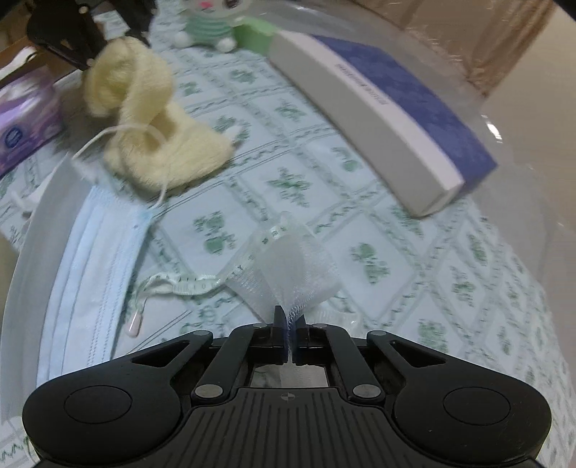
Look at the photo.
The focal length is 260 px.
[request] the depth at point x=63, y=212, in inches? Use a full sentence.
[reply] Point x=63, y=212 sits 4.8 inches from the camera.
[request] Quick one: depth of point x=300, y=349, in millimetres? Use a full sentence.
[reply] Point x=300, y=349 sits 92 millimetres from the camera.
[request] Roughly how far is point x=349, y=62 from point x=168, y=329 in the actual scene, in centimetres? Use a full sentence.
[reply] From point x=349, y=62 to point x=168, y=329 it is 40.7 centimetres.
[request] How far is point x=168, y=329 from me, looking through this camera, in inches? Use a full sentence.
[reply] The z-distance from the camera to point x=168, y=329 is 6.2 inches.
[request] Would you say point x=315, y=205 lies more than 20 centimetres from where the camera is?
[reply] Yes
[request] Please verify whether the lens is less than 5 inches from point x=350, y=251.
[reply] No
